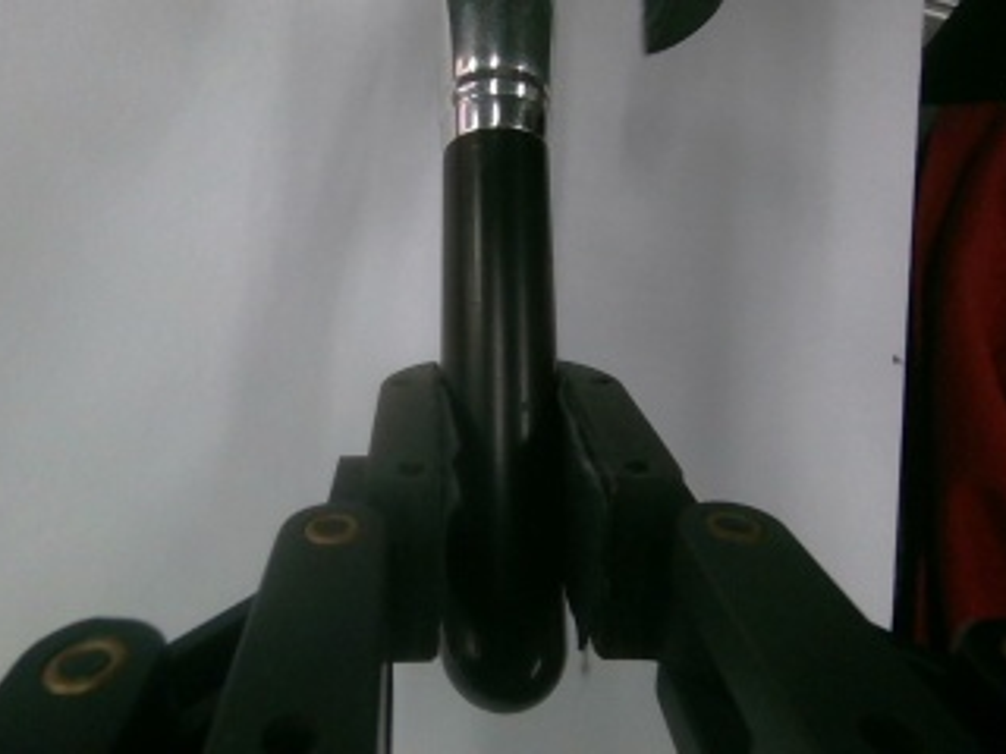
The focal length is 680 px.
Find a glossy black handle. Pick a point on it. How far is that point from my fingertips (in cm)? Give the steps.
Where the fingertips would meet: at (489, 421), depth ≈ 11.4 cm
Glossy black handle: at (498, 350), depth ≈ 9.1 cm
Ahead = object depth - fingertip depth = 9.1 - 11.4 = -2.3 cm
Right of the fingertips ≈ -0.1 cm
Down from the fingertips ≈ -1.1 cm
Total distance = √(ahead² + right² + down²) = √((-2.3)² + (-0.1)² + (-1.1)²) = 2.6 cm
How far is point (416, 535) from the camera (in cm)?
7.3
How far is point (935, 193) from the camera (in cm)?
27.6
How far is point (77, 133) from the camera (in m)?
0.16
